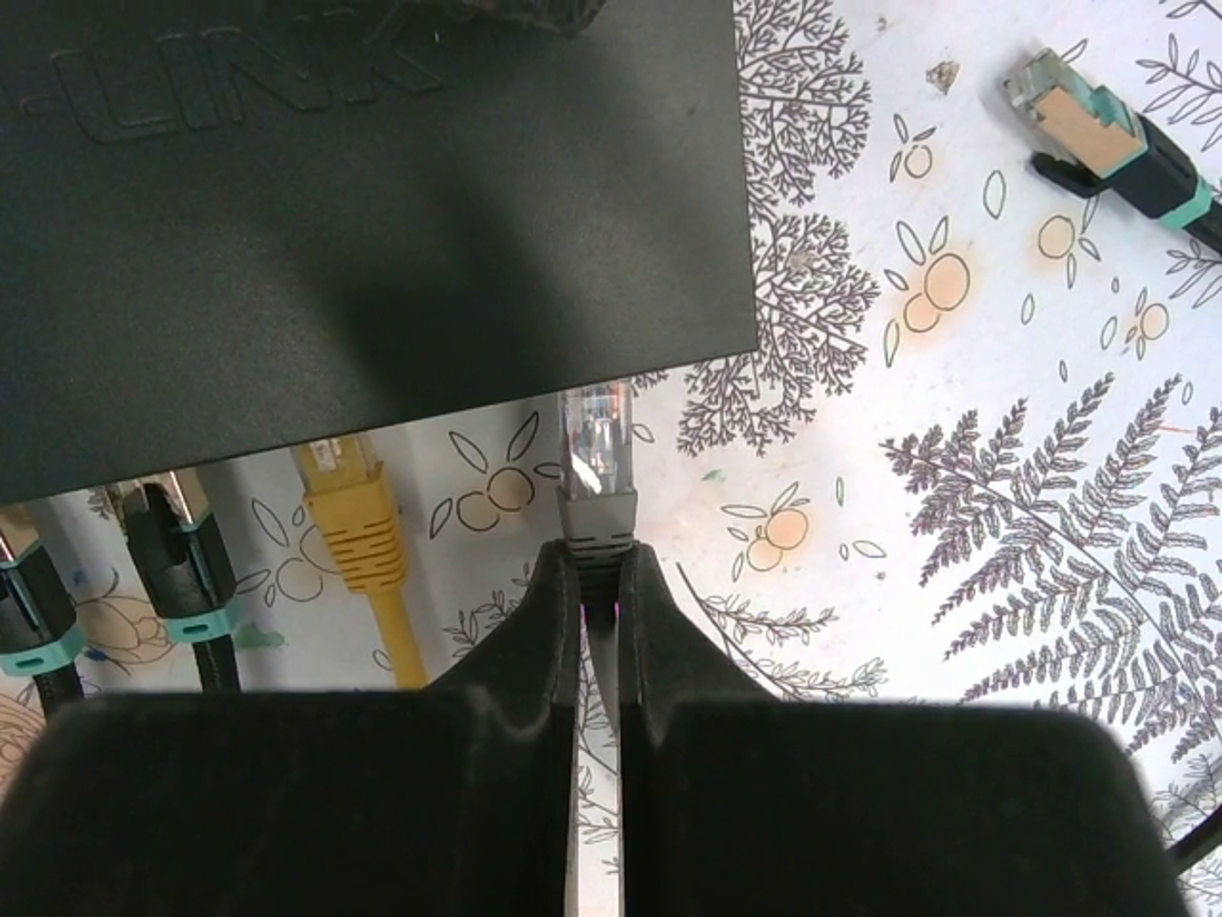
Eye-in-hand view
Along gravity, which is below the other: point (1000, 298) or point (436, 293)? point (1000, 298)
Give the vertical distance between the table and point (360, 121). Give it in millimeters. 25
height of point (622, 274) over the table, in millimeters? 24
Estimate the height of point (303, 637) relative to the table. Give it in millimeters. 0
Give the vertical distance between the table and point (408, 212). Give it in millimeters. 25
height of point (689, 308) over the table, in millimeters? 24
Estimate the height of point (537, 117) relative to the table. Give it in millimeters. 25
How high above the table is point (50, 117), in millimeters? 25
